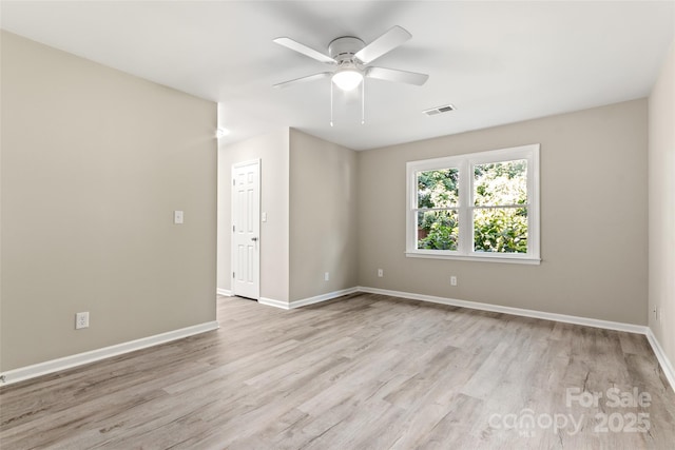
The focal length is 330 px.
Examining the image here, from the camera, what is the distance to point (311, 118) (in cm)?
416

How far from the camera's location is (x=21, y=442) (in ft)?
5.51

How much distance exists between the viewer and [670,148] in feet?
8.19

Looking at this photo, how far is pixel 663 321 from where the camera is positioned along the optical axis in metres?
2.68

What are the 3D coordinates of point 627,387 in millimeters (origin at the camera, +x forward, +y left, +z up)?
(2279, -2026, -1137)

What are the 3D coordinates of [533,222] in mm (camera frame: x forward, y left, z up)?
(4098, -2462, 27)

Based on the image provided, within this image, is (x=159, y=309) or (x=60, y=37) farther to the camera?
(x=159, y=309)

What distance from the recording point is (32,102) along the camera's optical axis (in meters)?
2.43

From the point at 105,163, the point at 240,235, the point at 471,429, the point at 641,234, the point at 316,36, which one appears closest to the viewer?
the point at 471,429

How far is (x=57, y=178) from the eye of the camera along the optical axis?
8.34 ft

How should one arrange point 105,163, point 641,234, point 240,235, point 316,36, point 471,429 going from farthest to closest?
point 240,235
point 641,234
point 105,163
point 316,36
point 471,429

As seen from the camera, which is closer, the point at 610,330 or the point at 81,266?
the point at 81,266

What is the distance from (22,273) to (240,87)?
2344 millimetres

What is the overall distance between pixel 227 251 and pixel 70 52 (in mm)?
3384

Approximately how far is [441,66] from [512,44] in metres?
0.55

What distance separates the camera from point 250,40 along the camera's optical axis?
2.43 metres

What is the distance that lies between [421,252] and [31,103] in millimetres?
4658

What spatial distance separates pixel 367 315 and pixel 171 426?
2672mm

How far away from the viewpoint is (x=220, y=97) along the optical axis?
11.4 feet

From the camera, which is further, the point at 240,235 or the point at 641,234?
the point at 240,235

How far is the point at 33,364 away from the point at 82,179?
4.71 feet

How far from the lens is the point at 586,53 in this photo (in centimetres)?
257

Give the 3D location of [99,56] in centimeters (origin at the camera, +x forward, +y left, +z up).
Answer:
(266, 194, 138)
